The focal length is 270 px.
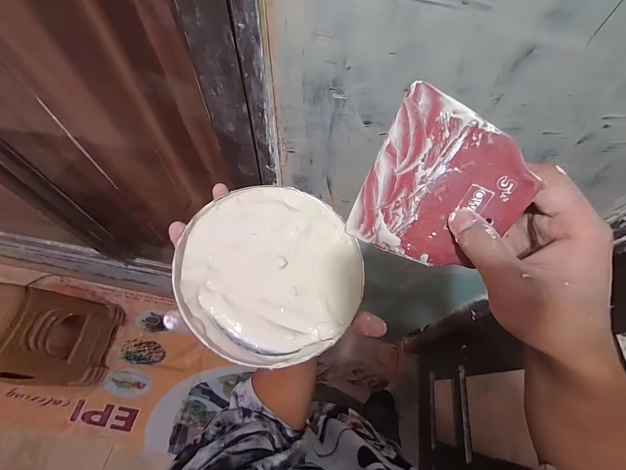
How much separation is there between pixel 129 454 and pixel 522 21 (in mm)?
1752

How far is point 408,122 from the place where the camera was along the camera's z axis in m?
0.197

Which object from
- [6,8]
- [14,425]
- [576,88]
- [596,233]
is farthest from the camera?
[14,425]

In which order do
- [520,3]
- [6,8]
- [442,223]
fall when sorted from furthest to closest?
[6,8], [520,3], [442,223]

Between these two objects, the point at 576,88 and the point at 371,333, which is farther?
the point at 576,88

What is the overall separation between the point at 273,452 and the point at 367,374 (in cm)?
117.0

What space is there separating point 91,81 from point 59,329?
0.939m

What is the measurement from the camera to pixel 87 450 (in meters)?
1.142

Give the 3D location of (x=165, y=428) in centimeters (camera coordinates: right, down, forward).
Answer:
(-65.3, 85.4, 120.0)

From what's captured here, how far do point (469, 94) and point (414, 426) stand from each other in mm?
1372

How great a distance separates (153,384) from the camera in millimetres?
1292

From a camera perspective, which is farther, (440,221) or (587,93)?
(587,93)

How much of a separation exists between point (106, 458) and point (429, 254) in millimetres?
1616

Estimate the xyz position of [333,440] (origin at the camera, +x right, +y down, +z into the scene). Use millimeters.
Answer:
(31, 309, 408)

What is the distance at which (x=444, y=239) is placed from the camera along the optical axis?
20.5 centimetres

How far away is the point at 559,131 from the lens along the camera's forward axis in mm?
347

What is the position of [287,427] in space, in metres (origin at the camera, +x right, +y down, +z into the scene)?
(-0.034, 0.257, 0.362)

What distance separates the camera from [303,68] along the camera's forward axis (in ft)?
1.128

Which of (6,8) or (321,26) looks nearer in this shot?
(321,26)

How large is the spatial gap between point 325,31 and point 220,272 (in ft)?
0.942

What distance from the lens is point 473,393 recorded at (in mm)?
883

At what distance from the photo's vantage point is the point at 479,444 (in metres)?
0.836

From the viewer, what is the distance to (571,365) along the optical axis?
6.88 inches
